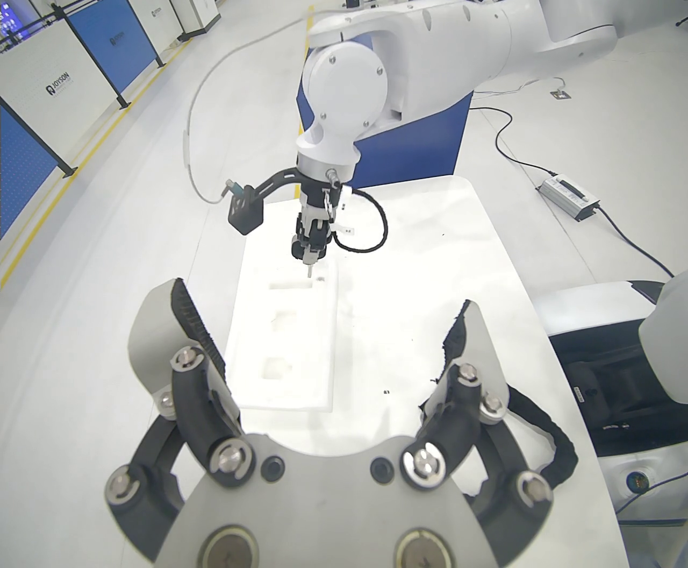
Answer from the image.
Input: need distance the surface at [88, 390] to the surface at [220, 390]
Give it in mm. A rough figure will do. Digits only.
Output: 1710
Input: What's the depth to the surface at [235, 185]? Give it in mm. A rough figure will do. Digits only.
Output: 332
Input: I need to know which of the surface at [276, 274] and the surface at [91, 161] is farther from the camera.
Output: surface at [91, 161]
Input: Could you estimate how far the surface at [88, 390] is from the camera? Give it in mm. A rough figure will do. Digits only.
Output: 1222
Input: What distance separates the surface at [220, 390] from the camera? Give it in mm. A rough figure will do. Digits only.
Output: 83
